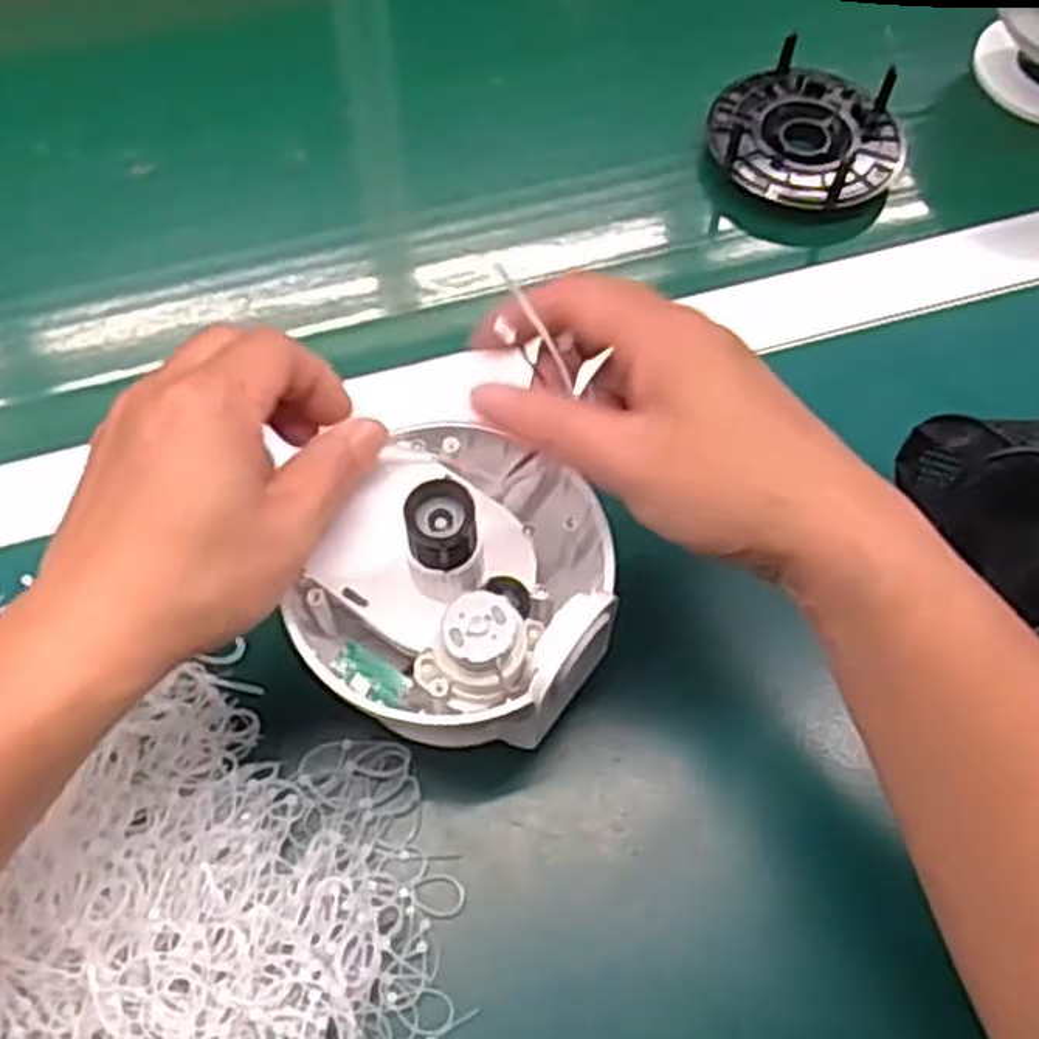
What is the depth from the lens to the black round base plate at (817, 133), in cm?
55.6
